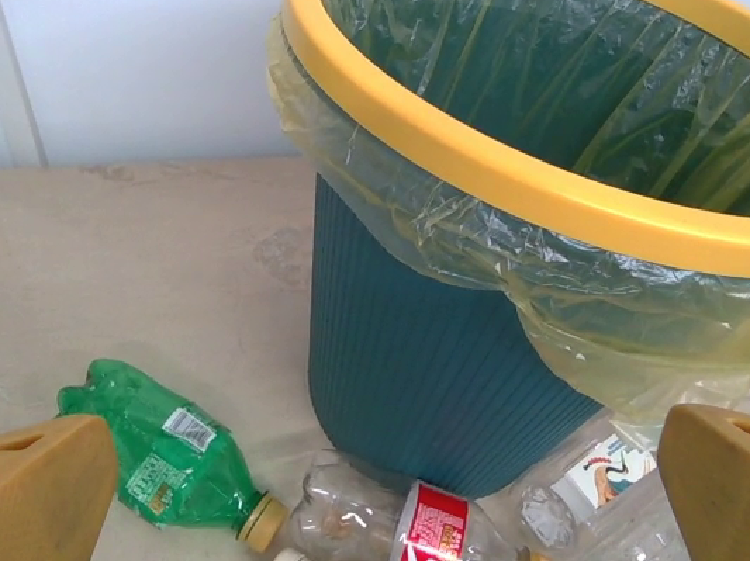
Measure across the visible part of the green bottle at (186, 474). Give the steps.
Physical size ≈ 15.6 cm
Endpoints: (71, 387), (271, 538)
Size in pixels = √((271 - 71)² + (538 - 387)²) = 251 px
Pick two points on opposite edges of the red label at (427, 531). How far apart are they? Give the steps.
Physical size ≈ 3.4 cm
Endpoints: (406, 529), (465, 536)
Size in pixels = √((465 - 406)² + (536 - 529)²) = 59 px
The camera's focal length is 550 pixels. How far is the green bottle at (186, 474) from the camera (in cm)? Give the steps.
Depth = focal length × physical size / size in pixels = 550 × 15.6 / 251 = 34.2 cm
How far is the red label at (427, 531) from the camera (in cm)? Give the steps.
Depth = focal length × physical size / size in pixels = 550 × 3.4 / 59 = 31.7 cm
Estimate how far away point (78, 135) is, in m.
0.567
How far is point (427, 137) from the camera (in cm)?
15.9
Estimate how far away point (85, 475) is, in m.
0.087
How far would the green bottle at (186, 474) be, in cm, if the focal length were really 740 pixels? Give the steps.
Depth = focal length × physical size / size in pixels = 740 × 15.6 / 251 = 46.0 cm
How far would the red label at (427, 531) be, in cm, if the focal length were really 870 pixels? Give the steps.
Depth = focal length × physical size / size in pixels = 870 × 3.4 / 59 = 50.1 cm
